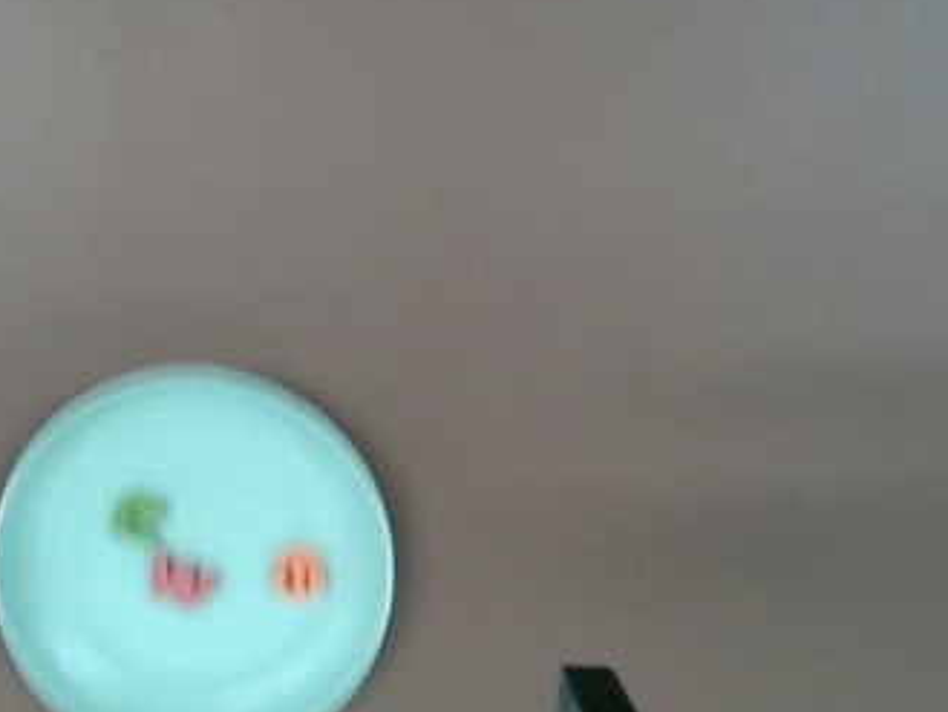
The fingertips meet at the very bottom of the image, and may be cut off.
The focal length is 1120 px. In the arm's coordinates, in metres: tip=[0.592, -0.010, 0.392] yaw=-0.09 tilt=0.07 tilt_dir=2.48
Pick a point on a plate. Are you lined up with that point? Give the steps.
Plate: at (194, 552)
Where the gripper would land: (327, 340)
Error right in the image: about -0.069 m
Error up in the image: about -0.107 m
Image right, in the arm's axes = (cos(yaw), sin(yaw)) = (cos(-0.09), sin(-0.09)) = (0.996, -0.090)
Image up, in the arm's axes = (-sin(yaw), cos(yaw)) = (0.090, 0.996)
Move = error right * image right + error up * image up = -0.069 * (0.996, -0.090) + (-0.107) * (0.090, 0.996) = (-0.078, -0.100) m
Target = tip + move = (0.592, -0.010) + (-0.078, -0.100) = (0.514, -0.110) m
Length of the move = sqrt((-0.078)^2 + (-0.100)^2) = 0.127 m
Lined up (within 0.02 m)? 0.127 >= 0.02, so no
